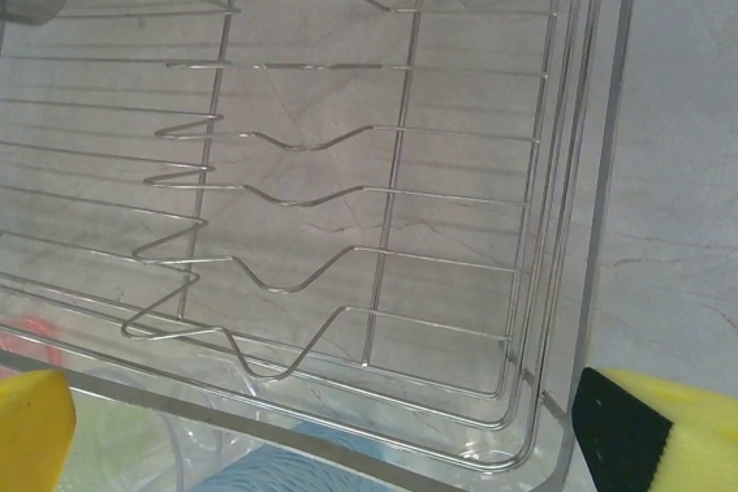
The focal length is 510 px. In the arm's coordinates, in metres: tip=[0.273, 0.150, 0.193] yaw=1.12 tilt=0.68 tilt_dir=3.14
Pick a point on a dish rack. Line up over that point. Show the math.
Dish rack: pixel (271, 176)
Where the gripper would land: (439, 317)
Error right in the picture ~ -0.094 m
Error up in the picture ~ 0.081 m
Picture right, in the arm's axes = (cos(yaw), sin(yaw)) = (cos(1.12), sin(1.12)) = (0.436, 0.900)
Picture up, in the arm's axes = (-sin(yaw), cos(yaw)) = (-0.900, 0.436)
Move = error right * picture right + error up * picture up = -0.094 * (0.436, 0.900) + 0.081 * (-0.900, 0.436) = (-0.114, -0.049) m
Goal = tip + move = (0.273, 0.150) + (-0.114, -0.049) = (0.159, 0.101) m
Length of the move = sqrt((-0.114)**2 + (-0.049)**2) = 0.124 m
Lined up to begin with (within 0.02 m)? 0.124 >= 0.02, so no
